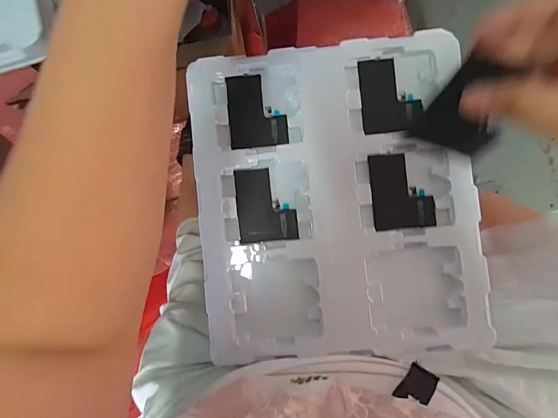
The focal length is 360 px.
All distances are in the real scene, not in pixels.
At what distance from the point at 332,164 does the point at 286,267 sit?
0.12m

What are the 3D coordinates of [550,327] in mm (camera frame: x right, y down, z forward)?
(276, 121, 377)

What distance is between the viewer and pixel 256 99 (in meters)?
0.38

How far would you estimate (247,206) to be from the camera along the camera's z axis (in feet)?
1.23

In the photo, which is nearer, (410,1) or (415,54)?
(415,54)

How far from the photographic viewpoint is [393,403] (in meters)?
0.21

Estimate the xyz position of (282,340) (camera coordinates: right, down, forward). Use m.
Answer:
(0.003, 0.134, 0.367)

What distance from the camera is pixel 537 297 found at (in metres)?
0.42

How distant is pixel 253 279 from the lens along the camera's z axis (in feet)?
1.21

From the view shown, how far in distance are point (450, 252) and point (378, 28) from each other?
0.76 meters

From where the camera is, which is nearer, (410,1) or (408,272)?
(408,272)

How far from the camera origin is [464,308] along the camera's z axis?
36.2 centimetres

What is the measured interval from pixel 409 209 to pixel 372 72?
0.15 meters

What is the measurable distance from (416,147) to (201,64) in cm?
23.8

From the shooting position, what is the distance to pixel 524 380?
355 millimetres

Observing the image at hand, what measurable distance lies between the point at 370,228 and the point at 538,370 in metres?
0.21

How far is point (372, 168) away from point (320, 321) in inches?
6.48

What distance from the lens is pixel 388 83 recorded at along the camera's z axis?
0.38 metres

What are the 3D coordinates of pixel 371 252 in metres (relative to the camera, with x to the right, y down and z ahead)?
(0.093, 0.044, 0.364)

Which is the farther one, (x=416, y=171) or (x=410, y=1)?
(x=410, y=1)

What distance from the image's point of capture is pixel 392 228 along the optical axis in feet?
1.21
